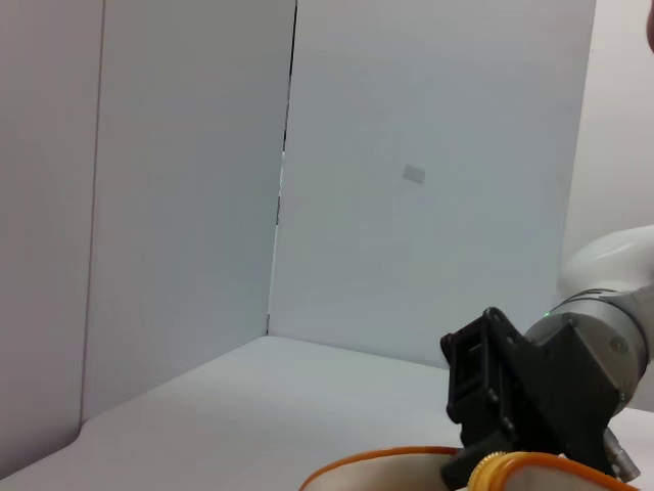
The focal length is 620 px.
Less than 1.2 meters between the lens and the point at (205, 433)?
yes

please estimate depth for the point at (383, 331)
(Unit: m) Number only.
0.917

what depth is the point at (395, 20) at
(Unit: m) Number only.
0.888

